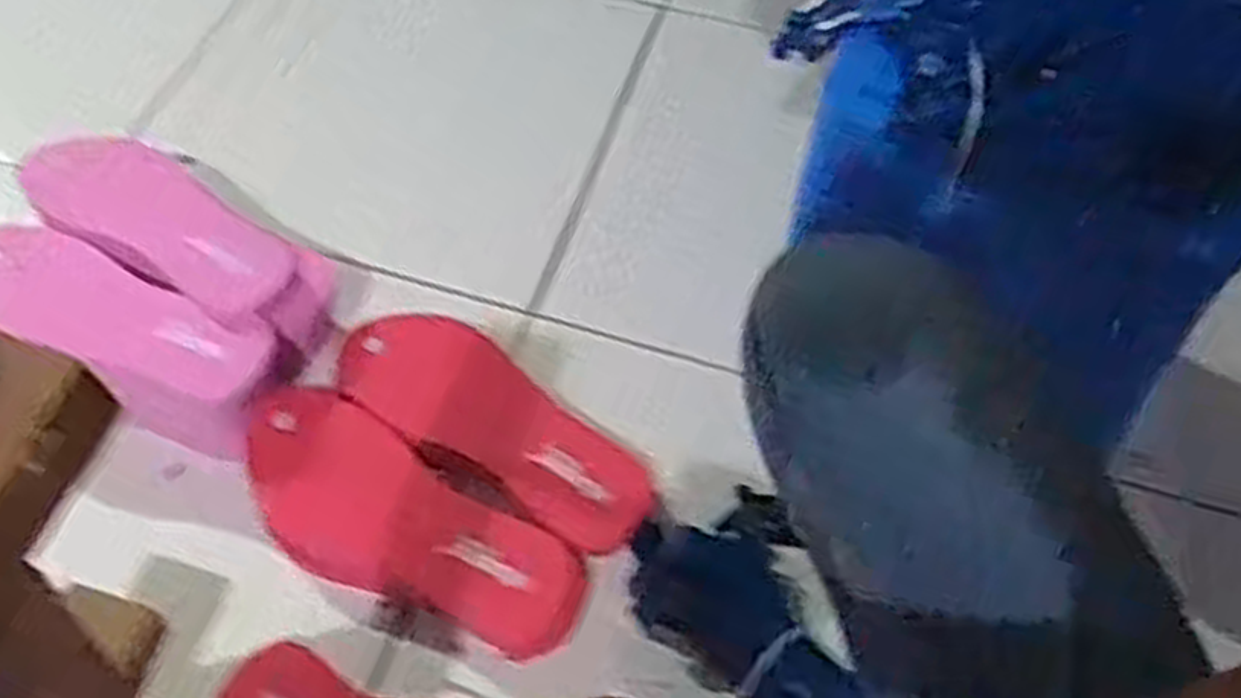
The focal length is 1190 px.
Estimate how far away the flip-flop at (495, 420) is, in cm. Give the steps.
Edges: (354, 329), (632, 539)
Actual size ≈ 24.8 cm
Size in pixels = √((632 − 354)² + (539 − 329)²) = 348 px
Depth = focal length × actual size / size in pixels = 1190 × 24.8 / 348 = 84.8 cm
